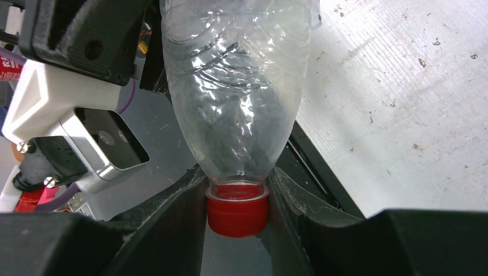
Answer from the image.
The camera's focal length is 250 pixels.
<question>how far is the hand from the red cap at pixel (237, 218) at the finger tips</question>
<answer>4.3 centimeters.</answer>
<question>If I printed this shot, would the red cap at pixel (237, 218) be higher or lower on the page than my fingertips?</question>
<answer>Lower.</answer>
